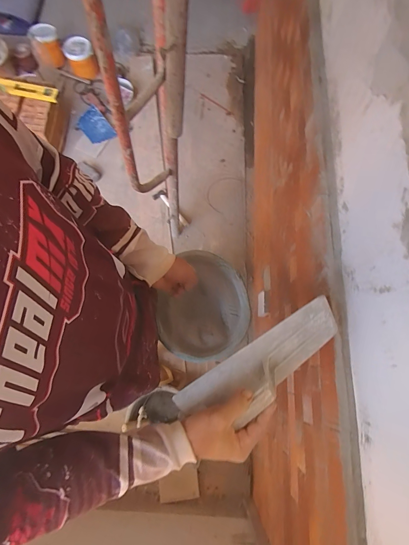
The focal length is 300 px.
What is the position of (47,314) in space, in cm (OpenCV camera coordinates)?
(-14.1, 3.8, 26.8)

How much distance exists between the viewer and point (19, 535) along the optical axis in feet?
1.075

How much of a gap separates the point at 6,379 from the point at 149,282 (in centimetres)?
32.3

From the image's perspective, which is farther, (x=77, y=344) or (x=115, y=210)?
(x=115, y=210)

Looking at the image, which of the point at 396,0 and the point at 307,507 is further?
the point at 307,507

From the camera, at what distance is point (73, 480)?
0.359m

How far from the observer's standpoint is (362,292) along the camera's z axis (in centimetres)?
51.1

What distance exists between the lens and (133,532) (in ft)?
3.219

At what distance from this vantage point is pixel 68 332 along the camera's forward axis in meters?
0.300

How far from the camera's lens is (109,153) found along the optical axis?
167.0cm

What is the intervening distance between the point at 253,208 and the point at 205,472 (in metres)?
1.241

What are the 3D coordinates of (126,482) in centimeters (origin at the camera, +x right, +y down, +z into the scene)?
(-9.8, 26.2, 37.1)

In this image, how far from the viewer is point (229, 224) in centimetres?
156.9

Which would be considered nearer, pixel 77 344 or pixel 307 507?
pixel 77 344

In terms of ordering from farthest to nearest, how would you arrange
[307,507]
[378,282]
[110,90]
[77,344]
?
[307,507]
[110,90]
[378,282]
[77,344]

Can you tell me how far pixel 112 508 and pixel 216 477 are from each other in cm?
41.8

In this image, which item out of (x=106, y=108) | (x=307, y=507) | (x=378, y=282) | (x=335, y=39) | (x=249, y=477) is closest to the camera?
(x=378, y=282)

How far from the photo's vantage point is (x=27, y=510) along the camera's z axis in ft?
1.102

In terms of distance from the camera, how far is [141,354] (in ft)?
1.877

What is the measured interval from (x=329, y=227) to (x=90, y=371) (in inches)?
20.90

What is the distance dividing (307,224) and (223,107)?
139.7cm

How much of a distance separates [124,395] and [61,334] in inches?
10.88

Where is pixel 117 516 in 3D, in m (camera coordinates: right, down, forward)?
(-0.310, 0.874, 1.065)
